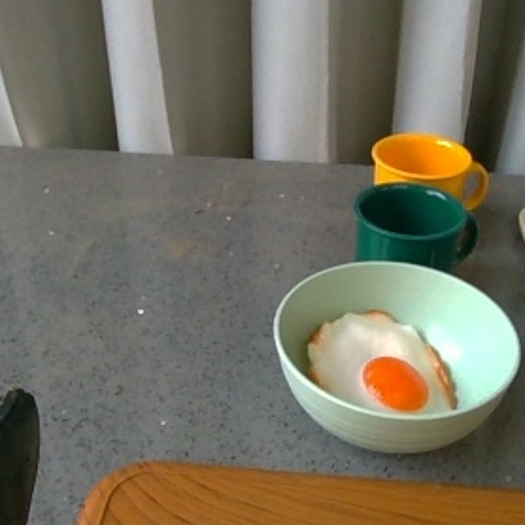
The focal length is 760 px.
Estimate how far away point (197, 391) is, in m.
0.446
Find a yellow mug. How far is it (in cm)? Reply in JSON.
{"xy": [433, 161], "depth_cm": 61.1}
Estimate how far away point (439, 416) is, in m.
0.354
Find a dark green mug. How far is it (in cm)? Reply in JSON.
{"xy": [433, 220], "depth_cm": 52.3}
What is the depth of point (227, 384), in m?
0.453
